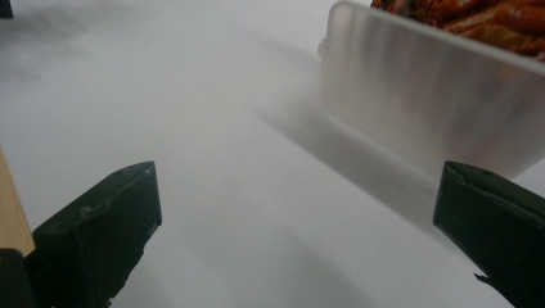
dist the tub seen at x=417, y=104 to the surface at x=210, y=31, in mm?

244 millimetres

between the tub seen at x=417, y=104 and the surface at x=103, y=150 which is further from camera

The surface at x=103, y=150, I'd say.

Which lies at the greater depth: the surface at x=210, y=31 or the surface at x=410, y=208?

The surface at x=210, y=31 sits farther back.

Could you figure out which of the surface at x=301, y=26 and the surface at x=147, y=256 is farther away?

The surface at x=301, y=26 is further away.

